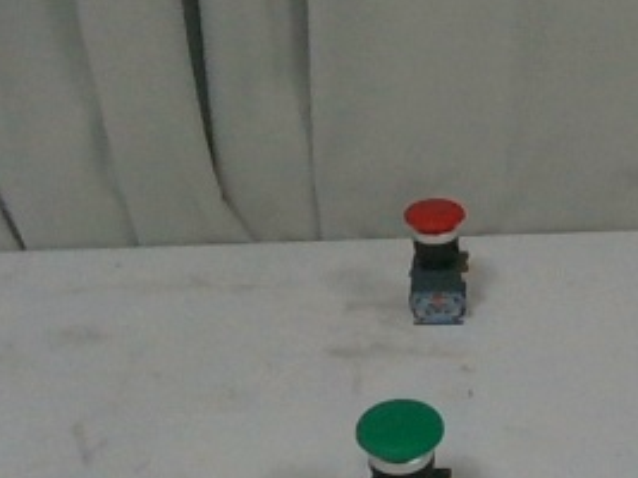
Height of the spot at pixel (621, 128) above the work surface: 9 centimetres.
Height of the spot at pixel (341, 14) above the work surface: 18 centimetres.
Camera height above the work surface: 33 centimetres.
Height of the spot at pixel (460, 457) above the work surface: 0 centimetres.
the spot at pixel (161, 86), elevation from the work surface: 13 centimetres.
